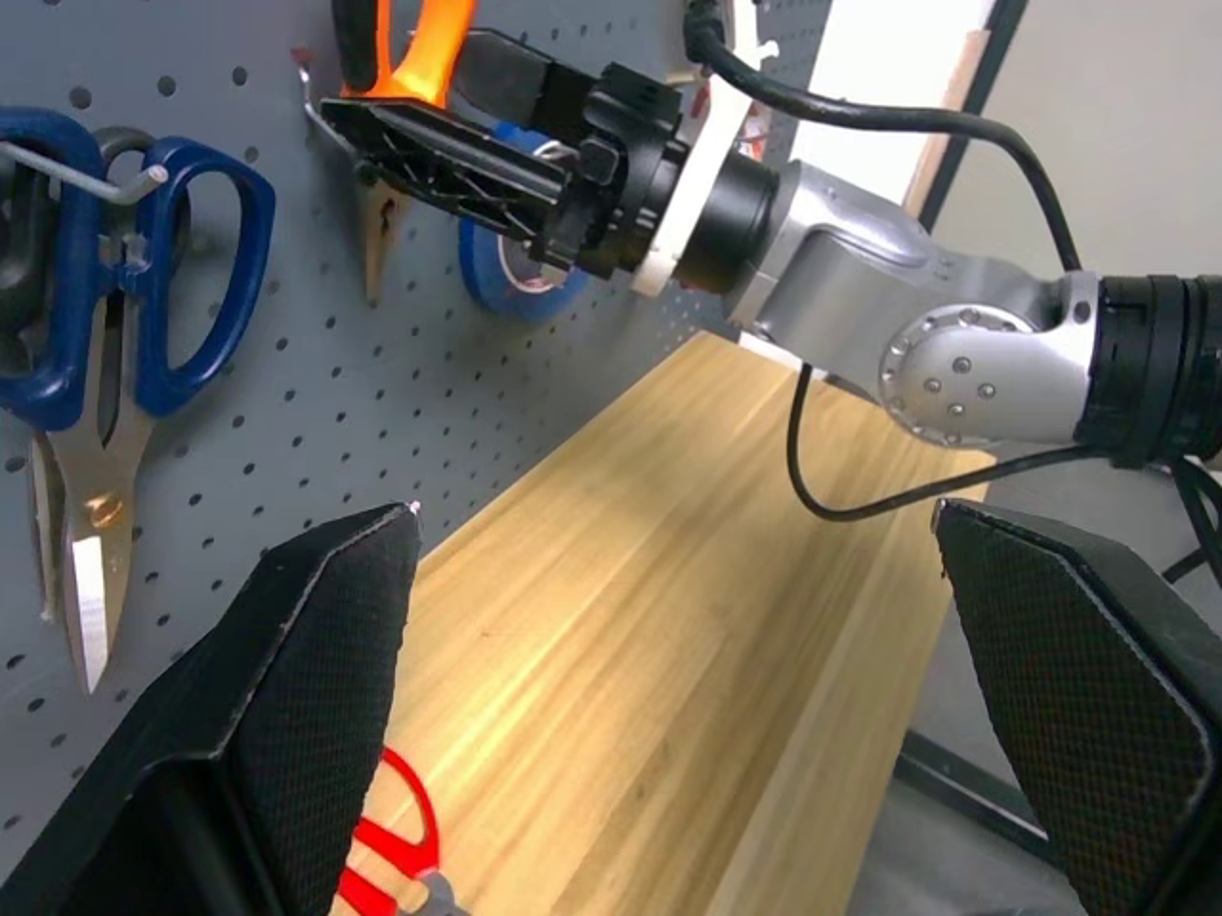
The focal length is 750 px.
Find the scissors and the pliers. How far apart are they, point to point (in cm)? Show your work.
Scissors: at (100, 262), depth ~ 18.7 cm
Pliers: at (413, 81), depth ~ 24.8 cm
Gap in the image plane ~ 10.0 cm
Depth gap = 24.8 - 18.7 = 6.1 cm
Total distance = sqrt(gap in the image plane**2 + depth gap**2) = sqrt(10.0**2 + 6.1**2) = 11.7 cm
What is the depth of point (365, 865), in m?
0.322
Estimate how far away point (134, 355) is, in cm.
20.0
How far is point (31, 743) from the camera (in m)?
0.270
